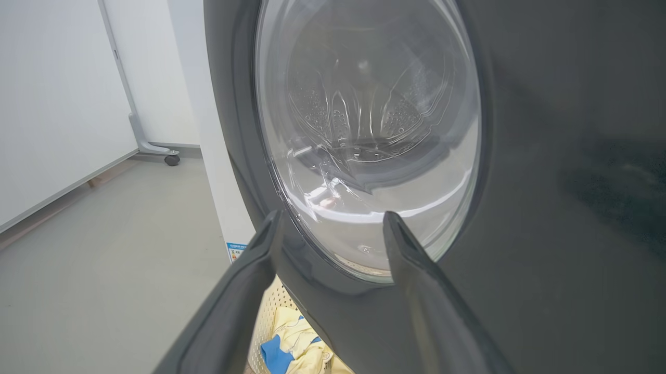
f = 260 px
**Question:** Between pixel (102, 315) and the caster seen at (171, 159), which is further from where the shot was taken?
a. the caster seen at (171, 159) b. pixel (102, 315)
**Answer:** a.

